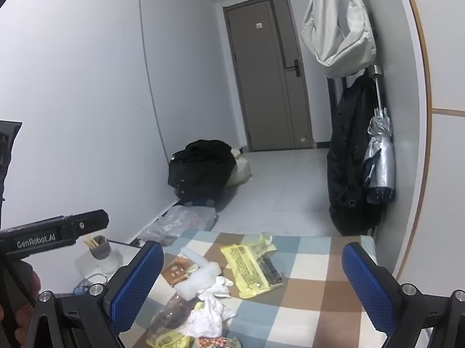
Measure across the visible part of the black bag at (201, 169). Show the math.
Real size ≈ 42.7 cm
Opposite edges: (169, 173), (233, 167)
Size in the image = √((233 - 169)² + (173 - 167)²) = 64 px
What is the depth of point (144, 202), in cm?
121.9
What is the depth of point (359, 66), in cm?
40.1
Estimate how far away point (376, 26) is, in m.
0.348
